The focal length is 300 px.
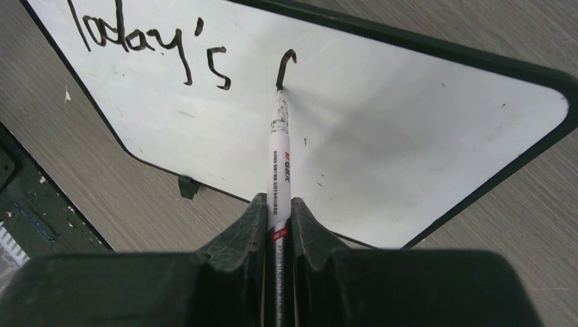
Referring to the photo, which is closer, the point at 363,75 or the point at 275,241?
the point at 275,241

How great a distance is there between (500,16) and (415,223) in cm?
20.4

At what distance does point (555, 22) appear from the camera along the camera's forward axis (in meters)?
0.252

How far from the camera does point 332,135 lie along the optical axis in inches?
6.90

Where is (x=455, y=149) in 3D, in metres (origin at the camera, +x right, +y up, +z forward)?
(0.087, 0.009, 0.150)

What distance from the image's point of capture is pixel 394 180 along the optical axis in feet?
0.618

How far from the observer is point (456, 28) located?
0.878ft

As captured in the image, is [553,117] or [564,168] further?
[564,168]

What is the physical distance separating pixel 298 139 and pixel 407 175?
7.1 cm

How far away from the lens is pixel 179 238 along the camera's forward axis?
353 mm

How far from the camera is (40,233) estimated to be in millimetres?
392

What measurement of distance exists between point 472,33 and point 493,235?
19.1 centimetres

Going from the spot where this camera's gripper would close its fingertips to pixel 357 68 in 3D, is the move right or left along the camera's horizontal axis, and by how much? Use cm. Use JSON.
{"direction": "right", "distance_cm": 3.5}

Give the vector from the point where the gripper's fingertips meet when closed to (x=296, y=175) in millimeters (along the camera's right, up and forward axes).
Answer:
(12, 12, 76)

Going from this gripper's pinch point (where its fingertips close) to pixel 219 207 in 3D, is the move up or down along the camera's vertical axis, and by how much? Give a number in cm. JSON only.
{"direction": "down", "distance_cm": 2.8}

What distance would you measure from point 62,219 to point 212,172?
25.9 cm

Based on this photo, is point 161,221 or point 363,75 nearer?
point 363,75

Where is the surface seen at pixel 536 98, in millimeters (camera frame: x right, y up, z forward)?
(99, 27, 114)

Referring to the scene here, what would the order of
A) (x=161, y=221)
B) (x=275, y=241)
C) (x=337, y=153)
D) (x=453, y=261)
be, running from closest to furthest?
(x=453, y=261) < (x=275, y=241) < (x=337, y=153) < (x=161, y=221)

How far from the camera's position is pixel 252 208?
0.401 ft

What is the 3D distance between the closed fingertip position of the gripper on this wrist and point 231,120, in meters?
0.079

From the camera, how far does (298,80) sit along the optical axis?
151mm

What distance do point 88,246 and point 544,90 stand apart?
0.467 m

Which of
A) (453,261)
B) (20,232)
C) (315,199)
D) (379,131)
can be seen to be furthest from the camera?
(20,232)

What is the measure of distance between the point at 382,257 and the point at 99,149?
41.0 cm

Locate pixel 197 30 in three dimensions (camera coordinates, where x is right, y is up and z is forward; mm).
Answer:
(-45, 69, 149)

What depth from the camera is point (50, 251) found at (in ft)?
1.282
